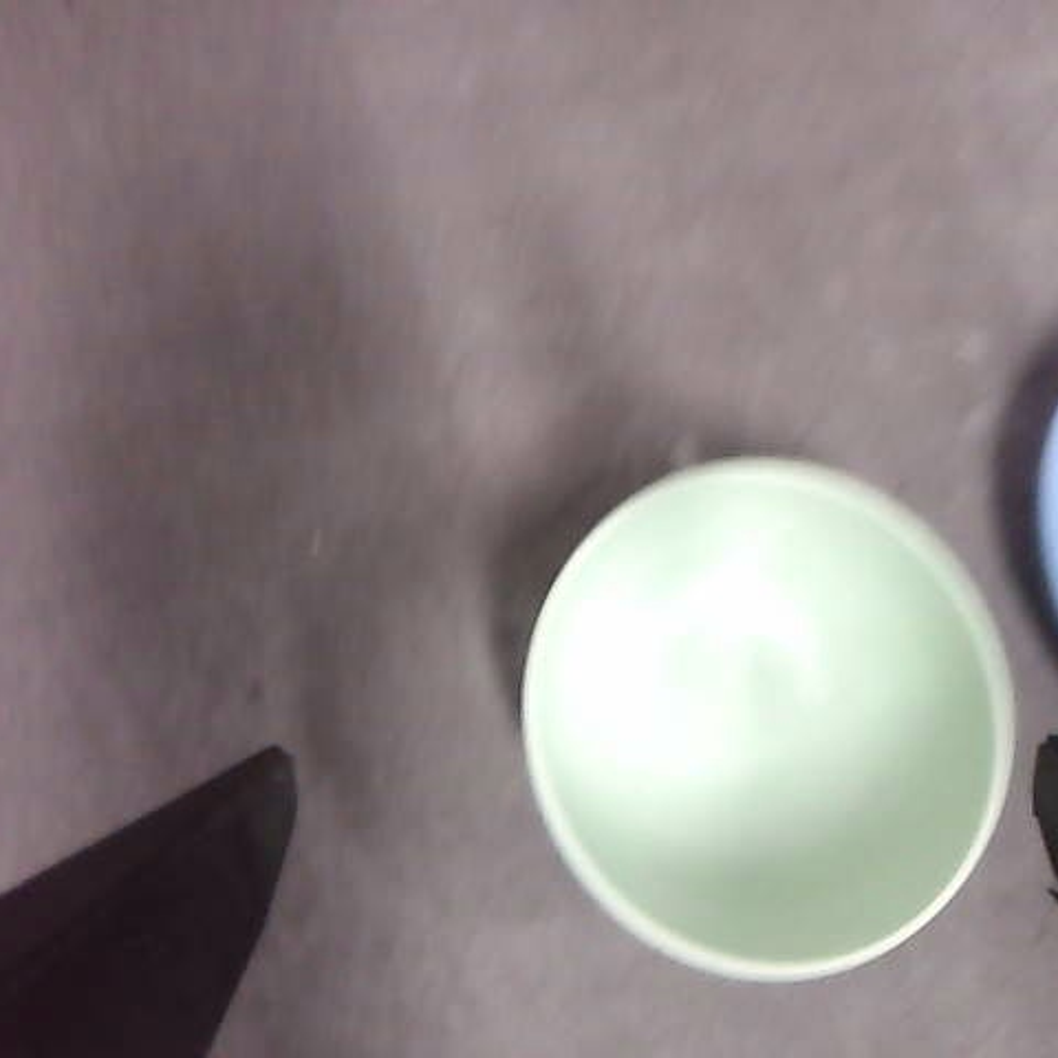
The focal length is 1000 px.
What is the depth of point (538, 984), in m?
0.29
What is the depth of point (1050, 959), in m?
0.33
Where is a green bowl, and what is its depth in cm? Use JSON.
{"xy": [772, 715], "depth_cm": 32.1}
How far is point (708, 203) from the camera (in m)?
0.36
